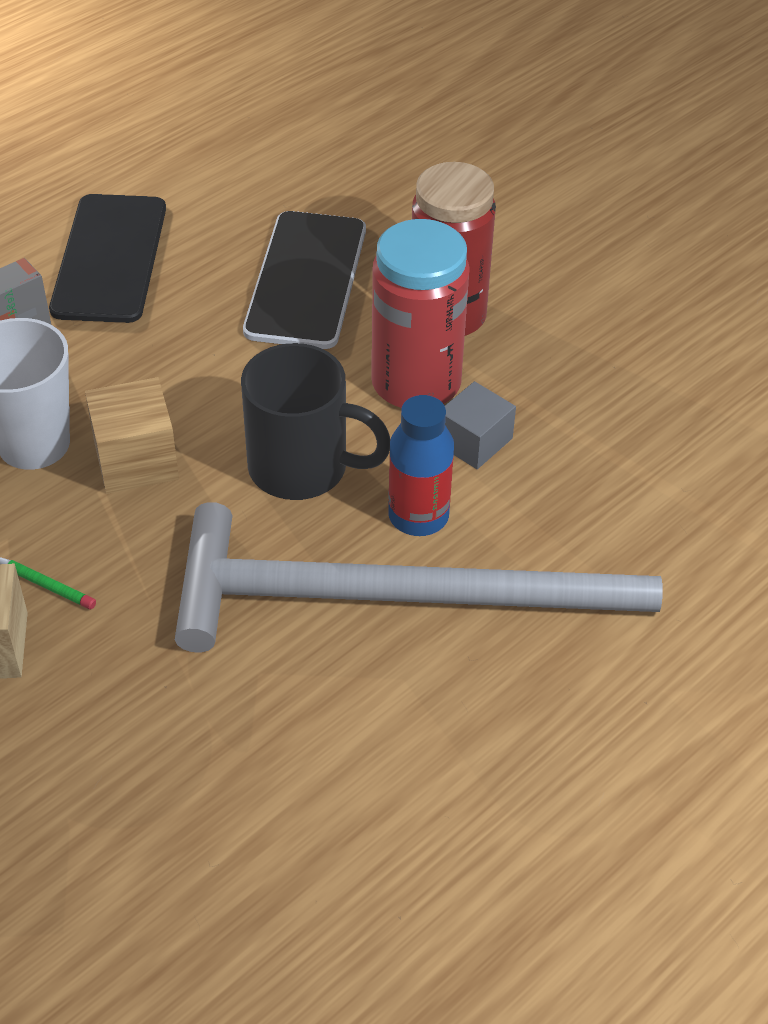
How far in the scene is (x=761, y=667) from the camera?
1041 millimetres

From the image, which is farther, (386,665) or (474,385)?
(474,385)

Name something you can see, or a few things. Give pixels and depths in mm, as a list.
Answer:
- cup [39,404]: 1091 mm
- phone [305,280]: 1276 mm

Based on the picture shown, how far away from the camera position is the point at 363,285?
128.6 centimetres

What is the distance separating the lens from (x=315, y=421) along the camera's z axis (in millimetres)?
1075

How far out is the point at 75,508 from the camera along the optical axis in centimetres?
112.4

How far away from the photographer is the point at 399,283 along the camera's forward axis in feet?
3.604

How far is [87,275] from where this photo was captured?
50.26 inches

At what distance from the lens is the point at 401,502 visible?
1090 millimetres

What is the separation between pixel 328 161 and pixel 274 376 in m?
0.342

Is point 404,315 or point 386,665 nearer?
point 386,665

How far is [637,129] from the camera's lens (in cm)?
143.2

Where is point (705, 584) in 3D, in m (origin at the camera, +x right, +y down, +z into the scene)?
(0.224, 0.050, 1.086)

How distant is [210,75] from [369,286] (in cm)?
33.5

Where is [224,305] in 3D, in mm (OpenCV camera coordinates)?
(-130, -168, 1267)

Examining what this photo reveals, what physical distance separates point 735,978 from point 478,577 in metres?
0.307

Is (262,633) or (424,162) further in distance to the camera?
(424,162)

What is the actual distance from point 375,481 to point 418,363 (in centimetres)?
9.3
